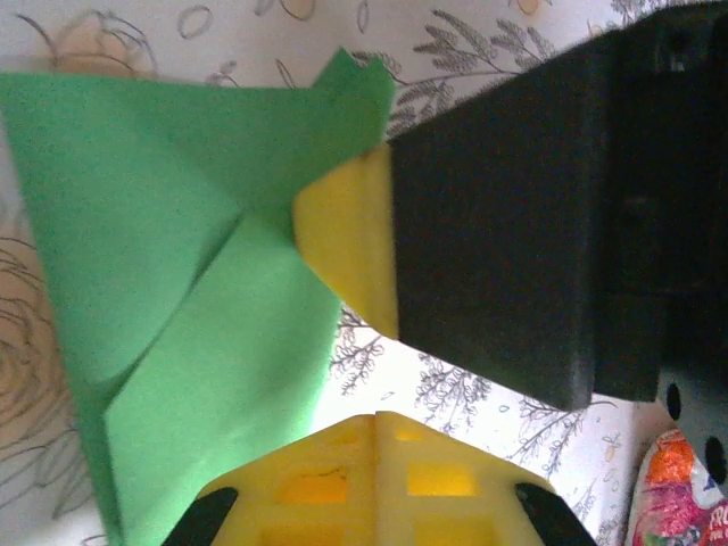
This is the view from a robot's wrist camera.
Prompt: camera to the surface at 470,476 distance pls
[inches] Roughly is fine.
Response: 3

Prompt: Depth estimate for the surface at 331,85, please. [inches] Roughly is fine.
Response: 4

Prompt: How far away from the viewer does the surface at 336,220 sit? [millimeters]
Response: 86

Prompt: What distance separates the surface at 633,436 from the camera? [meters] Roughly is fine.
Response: 0.23

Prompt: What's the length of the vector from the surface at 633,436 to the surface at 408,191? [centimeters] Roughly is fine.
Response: 23

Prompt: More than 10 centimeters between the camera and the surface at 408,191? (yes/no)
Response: no

